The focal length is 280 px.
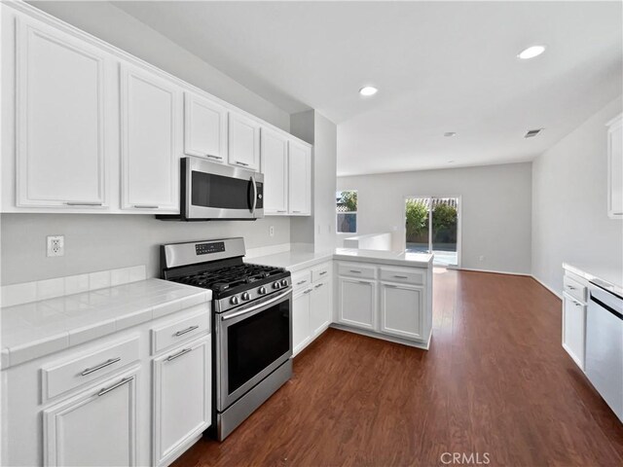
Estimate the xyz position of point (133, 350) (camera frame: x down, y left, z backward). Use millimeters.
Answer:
(554, 839, -1316)

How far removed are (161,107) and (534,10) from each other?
244cm

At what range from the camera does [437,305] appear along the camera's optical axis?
434cm

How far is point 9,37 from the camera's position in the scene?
3.85 feet

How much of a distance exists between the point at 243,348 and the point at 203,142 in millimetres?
1512

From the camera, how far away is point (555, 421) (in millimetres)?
1893

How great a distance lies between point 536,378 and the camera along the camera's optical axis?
2.38 meters

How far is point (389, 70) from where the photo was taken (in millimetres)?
2475

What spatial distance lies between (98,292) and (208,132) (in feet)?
4.25

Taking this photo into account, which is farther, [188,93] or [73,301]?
[188,93]

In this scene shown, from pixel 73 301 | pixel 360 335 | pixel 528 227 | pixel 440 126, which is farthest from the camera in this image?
pixel 528 227

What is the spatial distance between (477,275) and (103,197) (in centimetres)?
722

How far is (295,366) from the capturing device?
261cm

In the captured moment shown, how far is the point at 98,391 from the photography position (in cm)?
120

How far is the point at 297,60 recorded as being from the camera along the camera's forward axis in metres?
2.35

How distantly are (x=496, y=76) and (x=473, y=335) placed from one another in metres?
2.73

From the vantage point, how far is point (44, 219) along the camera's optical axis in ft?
4.91

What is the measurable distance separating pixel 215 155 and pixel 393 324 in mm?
2408

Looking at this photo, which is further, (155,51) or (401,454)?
(155,51)

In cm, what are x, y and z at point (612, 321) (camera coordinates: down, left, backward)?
(59, -200, -185)

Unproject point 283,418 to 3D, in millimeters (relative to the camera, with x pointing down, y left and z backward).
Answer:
(1278, 191, -1921)

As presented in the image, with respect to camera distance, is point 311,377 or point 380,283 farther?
point 380,283

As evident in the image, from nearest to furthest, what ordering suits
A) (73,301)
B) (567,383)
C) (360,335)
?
(73,301), (567,383), (360,335)
